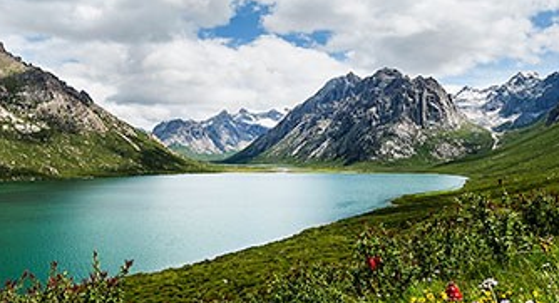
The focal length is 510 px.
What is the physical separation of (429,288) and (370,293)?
288 cm

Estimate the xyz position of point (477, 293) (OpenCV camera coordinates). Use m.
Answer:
(2.31, 1.71, 6.26)

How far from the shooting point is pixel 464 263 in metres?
9.97

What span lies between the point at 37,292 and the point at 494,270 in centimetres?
923

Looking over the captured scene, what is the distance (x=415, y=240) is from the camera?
19.0 metres

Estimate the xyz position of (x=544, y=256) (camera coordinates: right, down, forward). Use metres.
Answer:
(3.94, 1.62, 8.07)

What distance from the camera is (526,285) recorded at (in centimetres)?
652

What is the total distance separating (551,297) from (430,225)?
53.6 feet

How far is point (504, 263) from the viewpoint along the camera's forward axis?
8578 mm

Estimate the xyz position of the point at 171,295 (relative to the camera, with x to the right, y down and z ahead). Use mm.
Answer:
(-15701, 20665, 70988)

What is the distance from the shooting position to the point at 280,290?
36.1 m

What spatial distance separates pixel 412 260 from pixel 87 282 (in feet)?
28.5

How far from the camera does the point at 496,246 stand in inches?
537

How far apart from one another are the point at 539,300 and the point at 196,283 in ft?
251

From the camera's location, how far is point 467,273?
8.77m

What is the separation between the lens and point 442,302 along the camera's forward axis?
247 inches

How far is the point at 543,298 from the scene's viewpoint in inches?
207
